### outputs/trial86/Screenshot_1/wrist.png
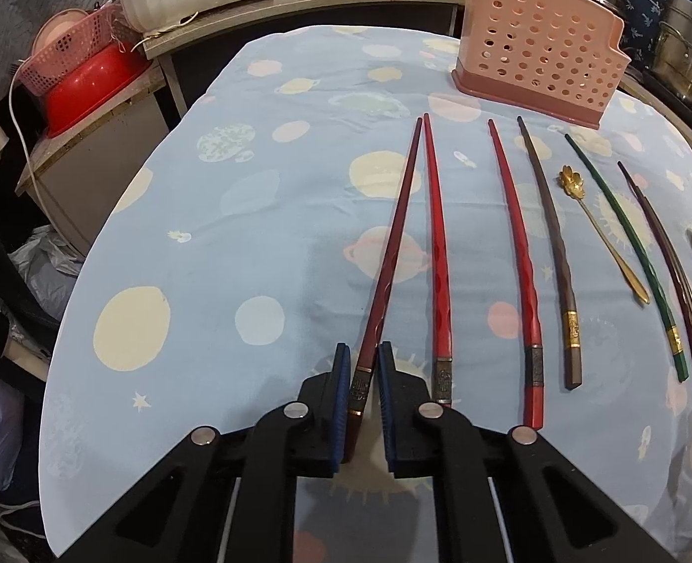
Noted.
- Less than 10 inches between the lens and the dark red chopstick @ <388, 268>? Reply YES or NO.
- YES
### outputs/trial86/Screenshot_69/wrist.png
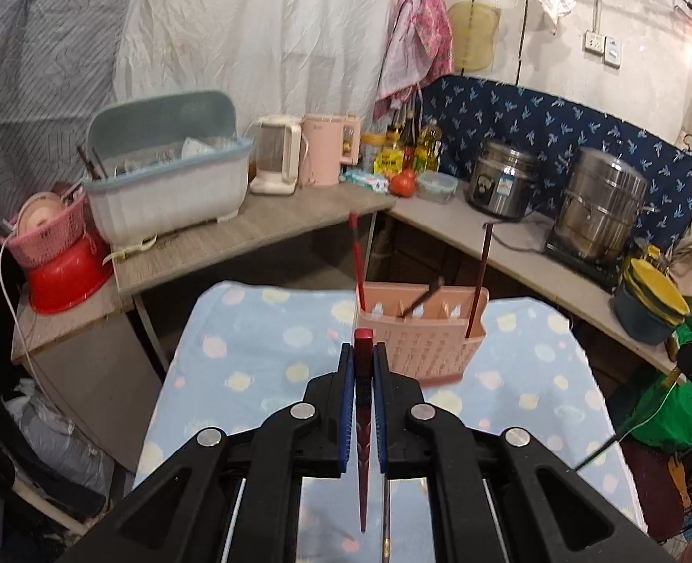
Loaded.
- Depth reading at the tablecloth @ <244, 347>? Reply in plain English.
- The depth of the tablecloth @ <244, 347> is 18.5 inches.
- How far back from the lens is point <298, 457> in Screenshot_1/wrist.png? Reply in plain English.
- From the look of it, point <298, 457> in Screenshot_1/wrist.png is 2.6 inches from the camera.
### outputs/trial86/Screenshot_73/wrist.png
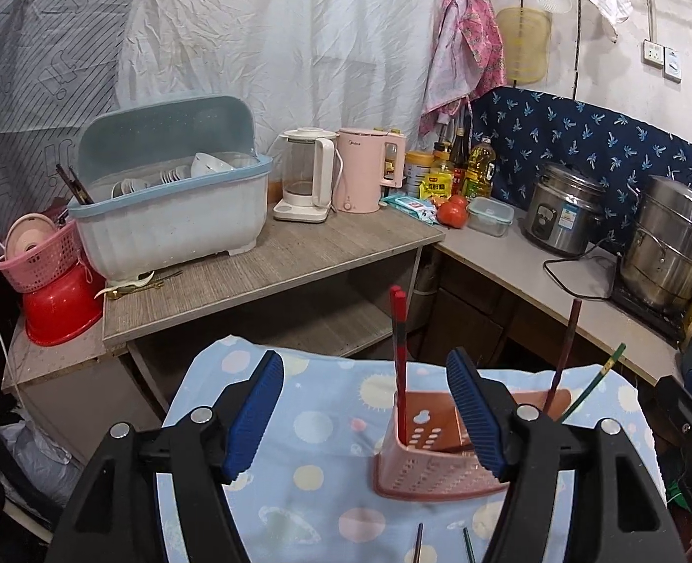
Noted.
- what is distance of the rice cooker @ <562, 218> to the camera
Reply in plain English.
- The scene depth at the rice cooker @ <562, 218> is 28.9 inches.
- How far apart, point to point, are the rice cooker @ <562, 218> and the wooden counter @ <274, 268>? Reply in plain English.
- The direct distance between the rice cooker @ <562, 218> and the wooden counter @ <274, 268> works out to 32.0 inches.
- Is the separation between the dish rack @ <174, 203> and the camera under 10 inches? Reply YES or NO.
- NO
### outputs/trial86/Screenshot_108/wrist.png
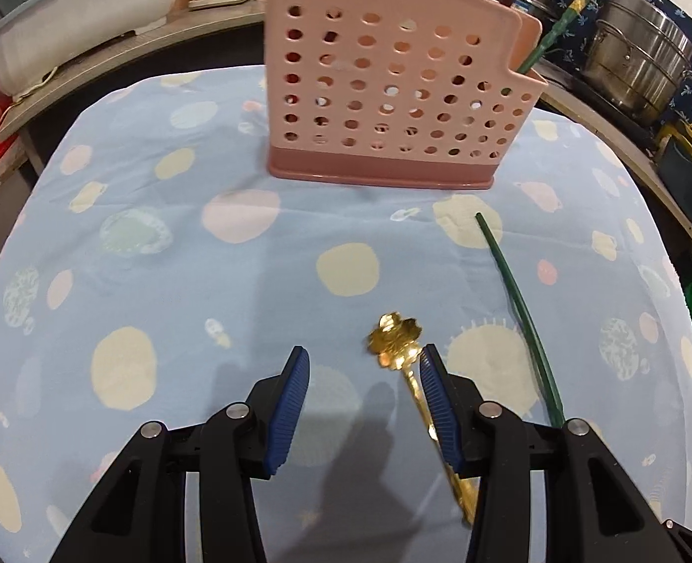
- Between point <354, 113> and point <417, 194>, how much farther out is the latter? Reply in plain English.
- The depth of point <417, 194> exceeds that of point <354, 113> by 1.7 inches.
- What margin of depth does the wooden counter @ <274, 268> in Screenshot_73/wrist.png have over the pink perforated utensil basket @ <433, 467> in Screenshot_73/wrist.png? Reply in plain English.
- Seen from the camera, the wooden counter @ <274, 268> in Screenshot_73/wrist.png lies further off than the pink perforated utensil basket @ <433, 467> in Screenshot_73/wrist.png by about 14.3 inches.
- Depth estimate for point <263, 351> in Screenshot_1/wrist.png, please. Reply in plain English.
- In camera coordinates, point <263, 351> in Screenshot_1/wrist.png has a depth of 5.2 inches.
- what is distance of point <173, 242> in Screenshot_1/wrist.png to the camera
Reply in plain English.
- The estimated depth of point <173, 242> in Screenshot_1/wrist.png from the camera is 6.6 inches.
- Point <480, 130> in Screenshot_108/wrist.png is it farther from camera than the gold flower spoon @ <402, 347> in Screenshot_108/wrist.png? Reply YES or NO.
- YES
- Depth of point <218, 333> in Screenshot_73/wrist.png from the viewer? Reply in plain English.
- Point <218, 333> in Screenshot_73/wrist.png lies at roughly 33.8 inches from the camera.
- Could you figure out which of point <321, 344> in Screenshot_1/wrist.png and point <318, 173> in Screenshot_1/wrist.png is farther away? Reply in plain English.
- Comparing point <318, 173> in Screenshot_1/wrist.png and point <321, 344> in Screenshot_1/wrist.png, the more distant object is point <318, 173> in Screenshot_1/wrist.png.
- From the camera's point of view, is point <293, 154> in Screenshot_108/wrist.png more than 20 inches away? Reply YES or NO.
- NO
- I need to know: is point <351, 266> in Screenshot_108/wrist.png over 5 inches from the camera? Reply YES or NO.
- YES
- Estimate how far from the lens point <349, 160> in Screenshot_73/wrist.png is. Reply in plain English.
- The distance from the camera to point <349, 160> in Screenshot_73/wrist.png comes out to 30.5 inches.
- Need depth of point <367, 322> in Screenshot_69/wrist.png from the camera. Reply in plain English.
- Point <367, 322> in Screenshot_69/wrist.png has a depth from the camera of 14.2 inches.
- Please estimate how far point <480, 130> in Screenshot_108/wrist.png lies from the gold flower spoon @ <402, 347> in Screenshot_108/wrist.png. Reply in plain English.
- The direct distance between point <480, 130> in Screenshot_108/wrist.png and the gold flower spoon @ <402, 347> in Screenshot_108/wrist.png works out to 6.1 inches.
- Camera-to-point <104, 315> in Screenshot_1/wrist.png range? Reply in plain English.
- The scene depth at point <104, 315> in Screenshot_1/wrist.png is 5.6 inches.
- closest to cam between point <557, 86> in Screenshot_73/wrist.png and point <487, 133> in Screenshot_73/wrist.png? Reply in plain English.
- Looking at point <557, 86> in Screenshot_73/wrist.png and point <487, 133> in Screenshot_73/wrist.png, what sits nearer the lens is point <557, 86> in Screenshot_73/wrist.png.
